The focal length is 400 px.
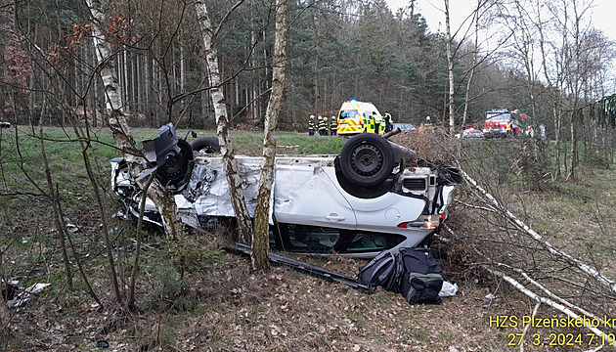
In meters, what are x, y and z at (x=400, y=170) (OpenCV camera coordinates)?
(1.32, -0.08, 5.73)

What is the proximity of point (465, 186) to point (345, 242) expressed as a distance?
216 centimetres

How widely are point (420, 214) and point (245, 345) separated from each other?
294 cm

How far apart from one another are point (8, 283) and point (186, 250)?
171 centimetres

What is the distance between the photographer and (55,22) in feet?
14.1

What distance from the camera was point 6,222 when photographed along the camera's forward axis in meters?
4.66

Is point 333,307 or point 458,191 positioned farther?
point 458,191

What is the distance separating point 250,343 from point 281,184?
2.56 meters

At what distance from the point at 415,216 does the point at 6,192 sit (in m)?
4.60

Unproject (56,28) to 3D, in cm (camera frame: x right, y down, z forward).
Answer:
(-275, -161, 438)

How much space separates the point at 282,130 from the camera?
87.1 ft

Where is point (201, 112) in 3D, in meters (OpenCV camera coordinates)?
(-6.47, -3.85, 24.42)

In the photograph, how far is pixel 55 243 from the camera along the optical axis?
16.3ft

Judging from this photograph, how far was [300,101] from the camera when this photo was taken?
88.0ft

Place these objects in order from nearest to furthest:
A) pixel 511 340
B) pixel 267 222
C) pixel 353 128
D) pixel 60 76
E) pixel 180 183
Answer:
pixel 60 76
pixel 511 340
pixel 267 222
pixel 180 183
pixel 353 128

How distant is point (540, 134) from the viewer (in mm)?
13734

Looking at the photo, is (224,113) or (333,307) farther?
(224,113)

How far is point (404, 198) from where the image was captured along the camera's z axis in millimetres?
5500

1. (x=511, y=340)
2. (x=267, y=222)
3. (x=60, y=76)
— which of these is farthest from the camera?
(x=267, y=222)

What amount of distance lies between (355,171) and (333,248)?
1173mm

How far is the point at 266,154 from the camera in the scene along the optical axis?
16.7 feet

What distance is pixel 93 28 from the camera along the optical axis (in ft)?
15.2

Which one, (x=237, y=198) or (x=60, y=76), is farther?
(x=237, y=198)
